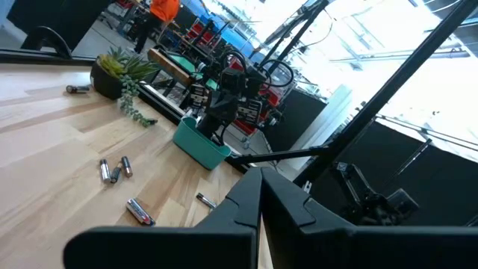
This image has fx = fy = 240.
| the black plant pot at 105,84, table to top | 5.1 cm |
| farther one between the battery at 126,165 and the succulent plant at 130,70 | the succulent plant |
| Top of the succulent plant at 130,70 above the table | 10.8 cm |
